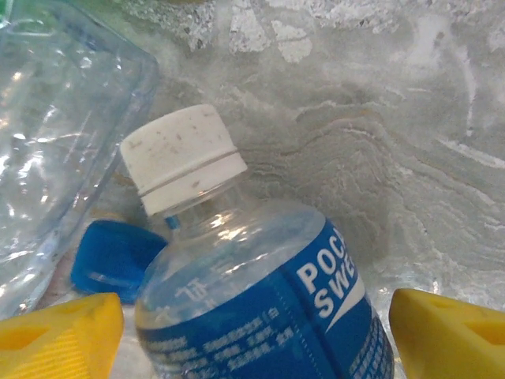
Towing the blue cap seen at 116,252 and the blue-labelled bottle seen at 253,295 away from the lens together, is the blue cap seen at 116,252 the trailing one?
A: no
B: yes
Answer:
A
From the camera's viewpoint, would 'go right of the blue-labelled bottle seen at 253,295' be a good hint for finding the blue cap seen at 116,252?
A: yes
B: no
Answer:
B
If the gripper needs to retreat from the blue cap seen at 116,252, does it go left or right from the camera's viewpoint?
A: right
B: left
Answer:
A
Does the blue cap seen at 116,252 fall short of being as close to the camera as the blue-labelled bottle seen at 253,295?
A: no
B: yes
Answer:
B
